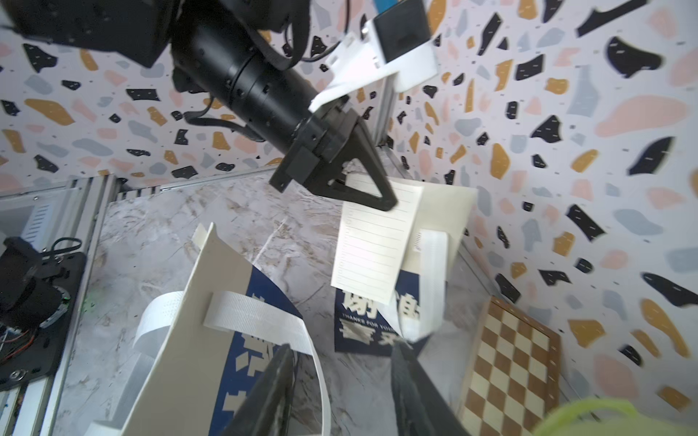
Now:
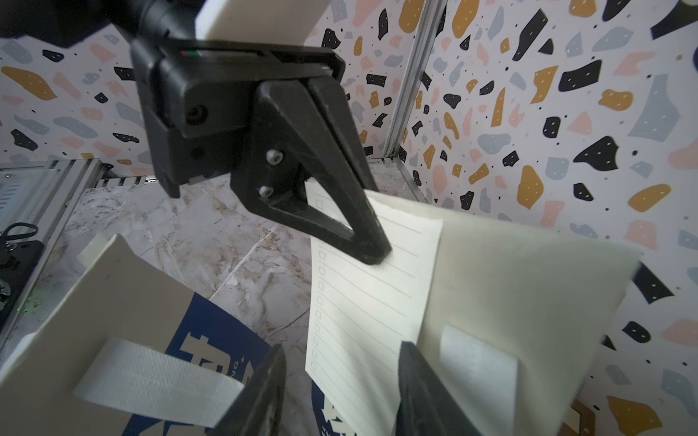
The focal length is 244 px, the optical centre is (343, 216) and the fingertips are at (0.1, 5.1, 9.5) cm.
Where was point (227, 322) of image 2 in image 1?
[273, 288]
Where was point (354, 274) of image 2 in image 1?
[373, 218]
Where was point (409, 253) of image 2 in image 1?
[406, 202]
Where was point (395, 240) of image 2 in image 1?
[399, 197]
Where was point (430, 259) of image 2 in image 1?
[416, 202]
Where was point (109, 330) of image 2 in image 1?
[214, 288]
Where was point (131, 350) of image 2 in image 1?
[234, 296]
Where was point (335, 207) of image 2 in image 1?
[370, 185]
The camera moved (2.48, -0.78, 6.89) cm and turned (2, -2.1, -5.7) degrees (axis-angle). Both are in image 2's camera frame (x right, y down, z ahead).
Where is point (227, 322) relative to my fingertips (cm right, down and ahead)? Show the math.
In image 1: (273, 288)
Lens distortion: small
Corrected for the turn = (273, 288) rotated by (-2, 2.1, 5.7) degrees = (275, 290)
Parallax in x = 275 - 227 = 48 px
Pixels from centre = 275 - 343 = -68 px
Depth = (focal length * move right - pixels from centre * move ahead) / parallax = (244 * 2.48 - (-68) * 6.89) / 48 = (605.12 - (-468.52)) / 48 = 1073.64 / 48 = 22.4 cm
Right of the camera: about -10.7 cm
Down from the camera: about 9.0 cm
From the fingertips = (right, down, depth) - fingertips = (-10.7, 9.0, 22.4) - (0.1, 5.1, 9.5) = (-10.8, 3.9, 12.9) cm
Between the fingers? no
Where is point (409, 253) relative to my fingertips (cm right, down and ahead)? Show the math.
In image 1: (406, 202)
Lens distortion: small, but non-square pixels can throw off triangulation
Estimated depth: about 10.0 cm
Right of the camera = (x - centre x) * depth / focal length = (409 - 343) * 10.0 / 244 = 2.7 cm
Down from the camera = (y - centre y) * depth / focal length = (253 - 216) * 10.0 / 244 = 1.5 cm
From the fingertips = (right, down, depth) - fingertips = (2.7, 1.5, 10.0) - (0.1, 5.1, 9.5) = (2.6, -3.6, 0.5) cm
Between the fingers? no
